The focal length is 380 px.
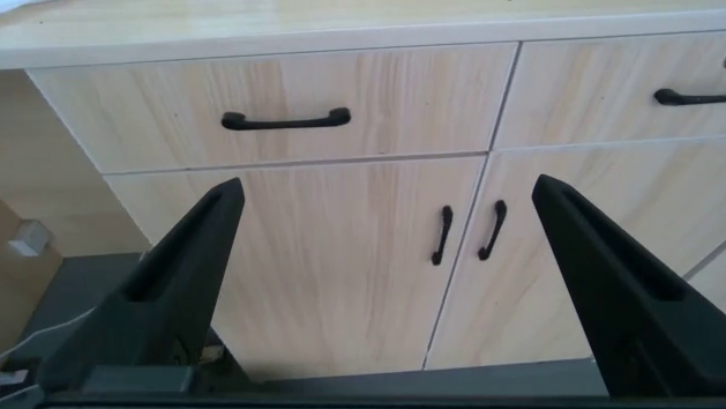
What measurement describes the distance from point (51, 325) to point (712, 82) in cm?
158.3

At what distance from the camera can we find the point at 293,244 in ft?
1.986

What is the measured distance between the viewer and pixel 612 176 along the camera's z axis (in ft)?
1.800

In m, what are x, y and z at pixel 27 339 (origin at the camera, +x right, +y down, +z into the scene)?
(-0.983, 0.394, 1.102)

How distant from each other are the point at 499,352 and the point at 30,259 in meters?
1.407

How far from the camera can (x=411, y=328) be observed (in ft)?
3.008

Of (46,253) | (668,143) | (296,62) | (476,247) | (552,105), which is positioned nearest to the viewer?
(296,62)

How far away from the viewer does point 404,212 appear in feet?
1.837

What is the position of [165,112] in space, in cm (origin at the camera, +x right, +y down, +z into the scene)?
(-20.0, -9.3, 38.2)

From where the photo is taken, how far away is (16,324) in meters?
1.130

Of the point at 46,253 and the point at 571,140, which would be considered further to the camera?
the point at 46,253

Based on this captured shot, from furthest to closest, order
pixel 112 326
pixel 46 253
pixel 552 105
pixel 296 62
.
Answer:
1. pixel 46 253
2. pixel 552 105
3. pixel 296 62
4. pixel 112 326

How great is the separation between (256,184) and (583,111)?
15.98 inches

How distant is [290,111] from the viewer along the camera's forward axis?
394 millimetres

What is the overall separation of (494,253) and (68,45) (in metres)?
0.652

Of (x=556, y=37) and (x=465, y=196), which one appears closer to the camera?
(x=556, y=37)

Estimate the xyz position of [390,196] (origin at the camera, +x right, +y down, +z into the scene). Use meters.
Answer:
(0.039, -0.010, 0.526)

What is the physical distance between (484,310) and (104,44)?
82.4cm

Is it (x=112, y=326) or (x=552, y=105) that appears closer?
(x=112, y=326)

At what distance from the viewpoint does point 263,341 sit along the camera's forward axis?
2.984 feet

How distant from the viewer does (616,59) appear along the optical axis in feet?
1.283

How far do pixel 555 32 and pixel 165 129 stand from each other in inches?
15.89

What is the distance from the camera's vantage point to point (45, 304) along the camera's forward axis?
1.159 meters
